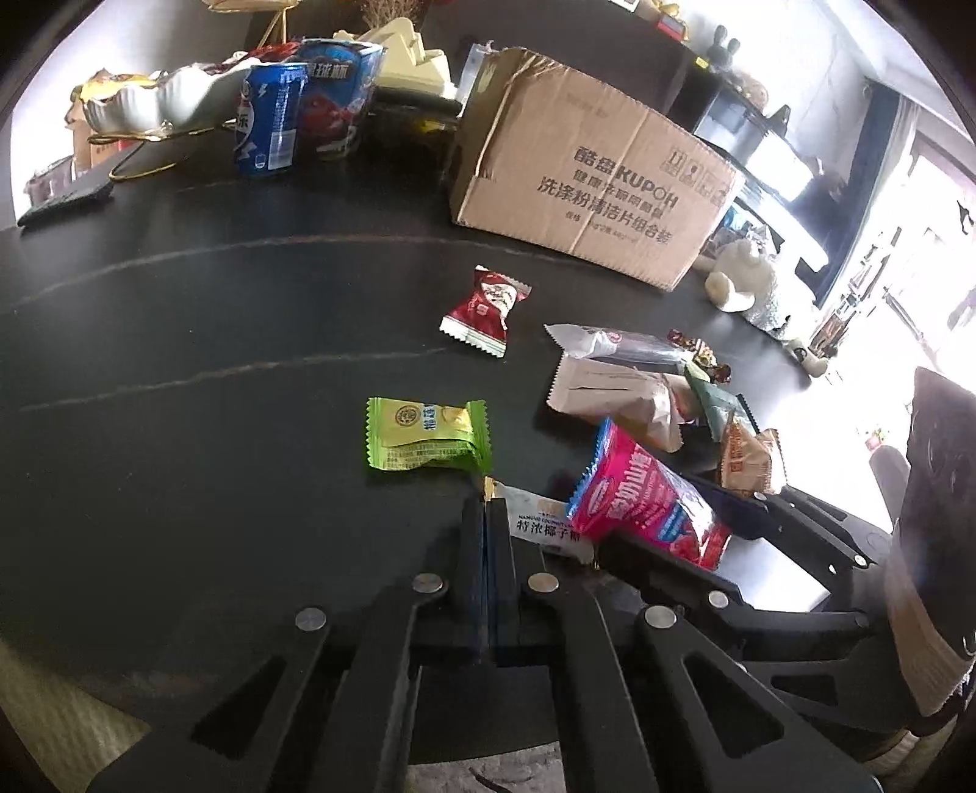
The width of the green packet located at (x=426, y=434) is 24 mm.
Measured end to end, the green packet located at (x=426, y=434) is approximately 47 mm.
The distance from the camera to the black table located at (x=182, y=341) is 130 mm.
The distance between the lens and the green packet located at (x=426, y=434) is 136 mm.
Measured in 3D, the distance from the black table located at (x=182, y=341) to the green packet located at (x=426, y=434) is 126 mm.
